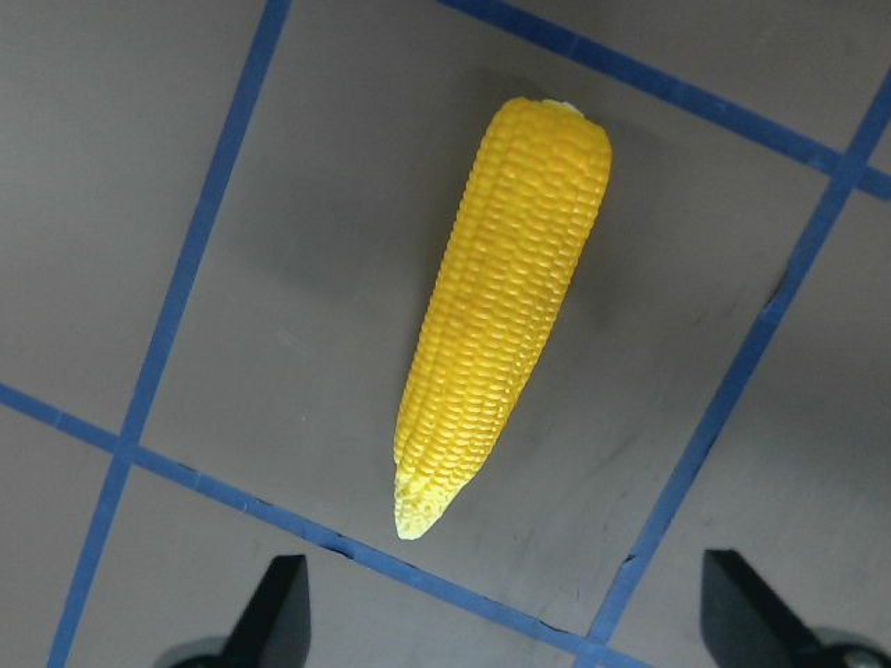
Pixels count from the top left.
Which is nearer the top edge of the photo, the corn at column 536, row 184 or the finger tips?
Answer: the corn at column 536, row 184
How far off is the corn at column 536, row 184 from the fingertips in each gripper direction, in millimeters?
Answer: 18 mm to the right, then 103 mm up, then 71 mm forward
